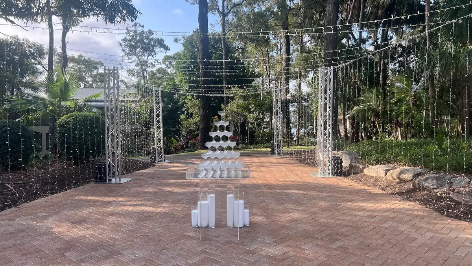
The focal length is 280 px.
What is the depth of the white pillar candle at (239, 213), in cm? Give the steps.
Endpoints: (238, 200), (238, 227)
True span: about 36.7 cm
Apparent span = 227 - 200 = 27 px
Distance from the camera = focal length * true span / apparent span = 280 * 36.7 / 27 = 380.6 cm
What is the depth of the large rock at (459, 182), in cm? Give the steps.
Endpoints: (451, 182), (469, 179)
True span: about 33.4 cm
Apparent span = sqrt((469 - 451)^2 + (182 - 179)^2) = 18 px
Distance from the camera = focal length * true span / apparent span = 280 * 33.4 / 18 = 519.6 cm
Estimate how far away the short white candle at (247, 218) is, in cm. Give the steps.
Endpoints: (246, 209), (246, 226)
True span: about 23.4 cm
Apparent span = 226 - 209 = 17 px
Distance from the camera = focal length * true span / apparent span = 280 * 23.4 / 17 = 385.4 cm
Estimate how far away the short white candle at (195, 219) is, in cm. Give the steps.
Endpoints: (194, 209), (194, 227)
True span: about 24.2 cm
Apparent span = 227 - 209 = 18 px
Distance from the camera = focal length * true span / apparent span = 280 * 24.2 / 18 = 376.4 cm
